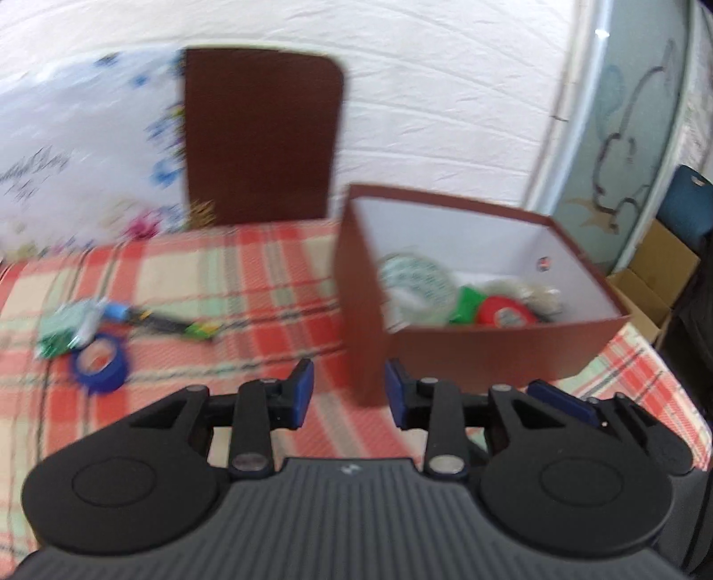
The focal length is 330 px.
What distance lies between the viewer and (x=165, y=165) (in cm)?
35.9

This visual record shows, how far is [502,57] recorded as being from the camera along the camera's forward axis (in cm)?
44.7

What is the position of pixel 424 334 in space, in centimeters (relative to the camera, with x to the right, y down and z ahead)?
(4.7, 2.8, 19.6)

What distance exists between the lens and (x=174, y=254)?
36.7cm

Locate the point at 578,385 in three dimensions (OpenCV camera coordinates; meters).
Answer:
(0.276, 0.117, 0.314)

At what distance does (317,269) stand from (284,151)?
17.1 cm

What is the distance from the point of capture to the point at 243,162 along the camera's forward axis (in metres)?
0.402

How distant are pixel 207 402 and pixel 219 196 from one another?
39.0cm

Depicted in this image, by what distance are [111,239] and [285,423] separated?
43.5 centimetres

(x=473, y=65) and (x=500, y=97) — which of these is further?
(x=500, y=97)

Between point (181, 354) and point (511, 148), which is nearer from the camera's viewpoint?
point (181, 354)

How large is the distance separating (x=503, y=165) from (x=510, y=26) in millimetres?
301

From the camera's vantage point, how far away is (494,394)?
8.9 centimetres

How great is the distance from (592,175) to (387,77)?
0.710 meters

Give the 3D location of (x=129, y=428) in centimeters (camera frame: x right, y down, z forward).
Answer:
(-5.3, 3.4, 6.3)

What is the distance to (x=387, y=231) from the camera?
0.368 m

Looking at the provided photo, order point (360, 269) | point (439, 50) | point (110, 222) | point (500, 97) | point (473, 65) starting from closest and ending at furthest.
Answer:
point (360, 269) → point (110, 222) → point (439, 50) → point (473, 65) → point (500, 97)

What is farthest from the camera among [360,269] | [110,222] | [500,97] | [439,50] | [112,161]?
[500,97]

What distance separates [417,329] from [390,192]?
0.191 meters

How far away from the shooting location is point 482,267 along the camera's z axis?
1.423 ft

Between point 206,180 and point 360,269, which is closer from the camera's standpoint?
point 360,269

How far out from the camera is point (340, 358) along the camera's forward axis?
0.302 metres

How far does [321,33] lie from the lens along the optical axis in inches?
13.61
